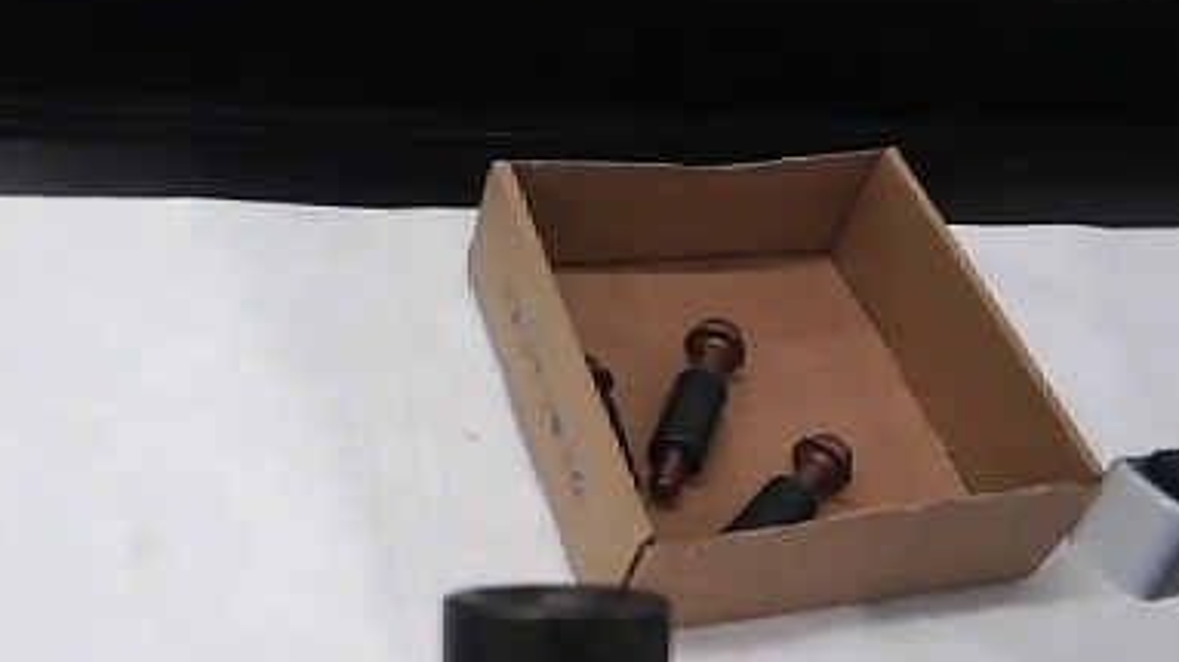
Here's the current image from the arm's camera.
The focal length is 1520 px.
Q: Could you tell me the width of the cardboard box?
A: approximately 15.8 cm
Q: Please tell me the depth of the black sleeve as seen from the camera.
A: approximately 46.5 cm
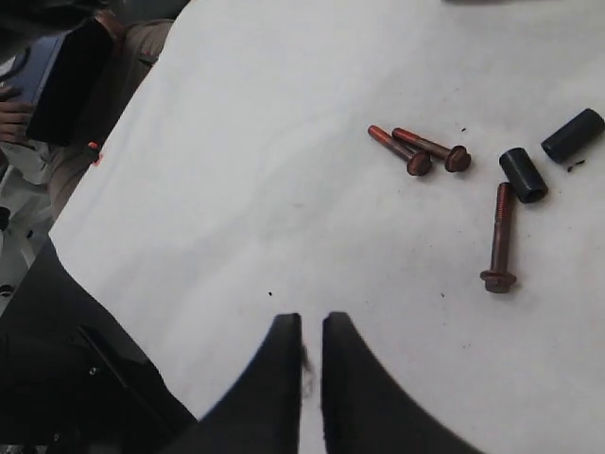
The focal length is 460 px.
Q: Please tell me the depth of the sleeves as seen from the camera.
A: approximately 29.7 cm
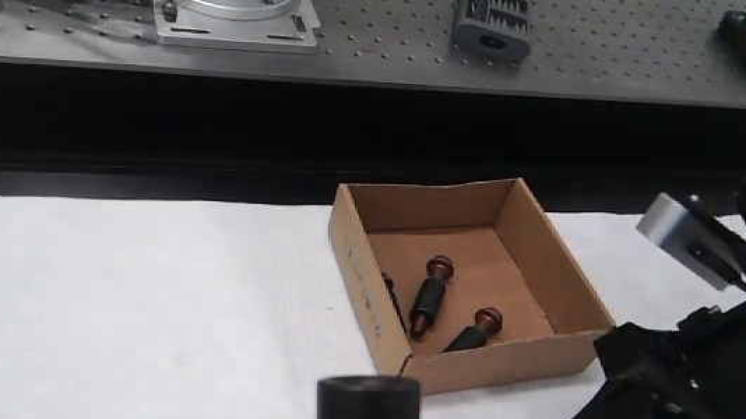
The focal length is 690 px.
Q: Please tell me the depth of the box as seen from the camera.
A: approximately 42.8 cm
